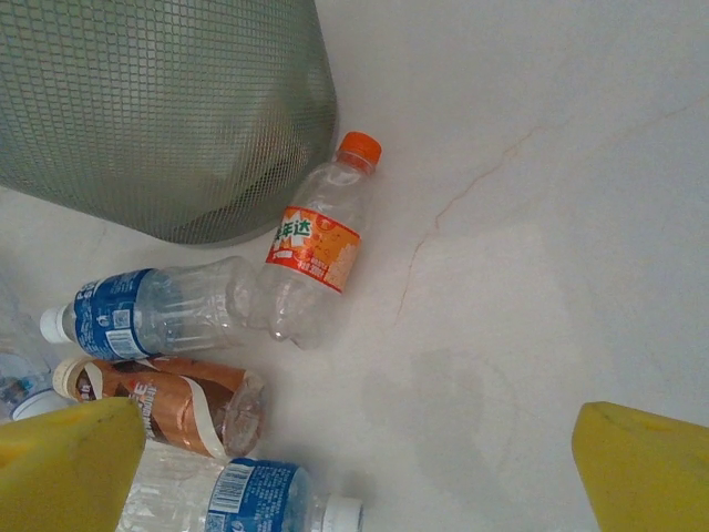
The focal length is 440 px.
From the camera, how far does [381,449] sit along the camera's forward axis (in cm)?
30.1

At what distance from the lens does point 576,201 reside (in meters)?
0.315

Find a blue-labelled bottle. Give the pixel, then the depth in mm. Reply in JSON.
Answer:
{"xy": [155, 310], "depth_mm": 293}

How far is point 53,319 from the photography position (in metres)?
0.318

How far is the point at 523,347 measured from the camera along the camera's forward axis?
0.985 ft

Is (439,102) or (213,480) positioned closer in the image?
(213,480)

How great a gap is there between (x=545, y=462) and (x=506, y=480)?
28 millimetres

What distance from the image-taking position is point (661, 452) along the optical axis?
69 mm

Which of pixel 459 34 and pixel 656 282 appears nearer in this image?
pixel 656 282

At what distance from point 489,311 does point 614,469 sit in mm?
233

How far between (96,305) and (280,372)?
136 millimetres

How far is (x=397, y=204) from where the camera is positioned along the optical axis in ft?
1.109

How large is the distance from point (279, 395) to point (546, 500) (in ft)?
0.632

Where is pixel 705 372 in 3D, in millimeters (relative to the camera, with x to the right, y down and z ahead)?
(227, 69, 278)

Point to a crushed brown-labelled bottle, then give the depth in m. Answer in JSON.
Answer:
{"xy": [166, 399], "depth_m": 0.277}

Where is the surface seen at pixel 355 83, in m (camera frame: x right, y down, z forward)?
(0.002, -0.154, 0.368)

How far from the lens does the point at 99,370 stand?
31.5cm

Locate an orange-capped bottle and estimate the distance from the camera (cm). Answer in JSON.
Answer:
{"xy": [316, 244], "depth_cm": 28.4}

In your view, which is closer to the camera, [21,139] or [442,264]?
[21,139]

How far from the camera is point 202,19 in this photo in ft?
0.547
